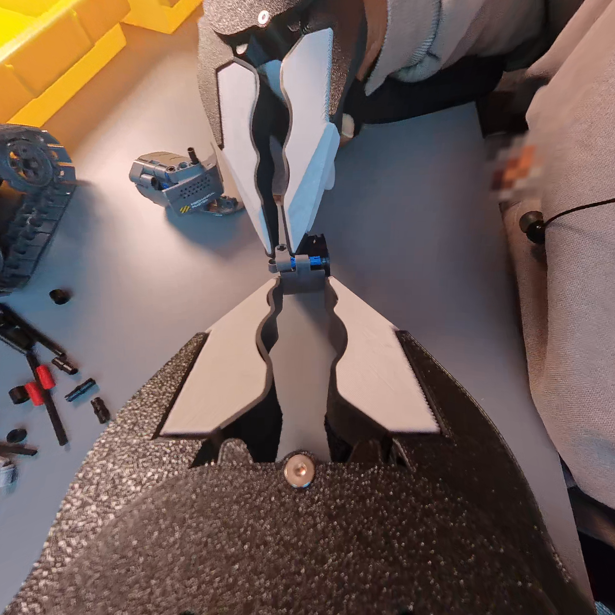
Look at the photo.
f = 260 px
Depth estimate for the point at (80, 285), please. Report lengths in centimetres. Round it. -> 19 cm, roughly.
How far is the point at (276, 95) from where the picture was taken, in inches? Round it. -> About 6 in.
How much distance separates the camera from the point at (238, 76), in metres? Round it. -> Maybe 0.14 m.
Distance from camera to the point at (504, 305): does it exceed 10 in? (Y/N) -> N
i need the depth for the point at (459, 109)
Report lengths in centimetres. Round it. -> Maybe 25 cm.
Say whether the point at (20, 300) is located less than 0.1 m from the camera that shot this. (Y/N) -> N
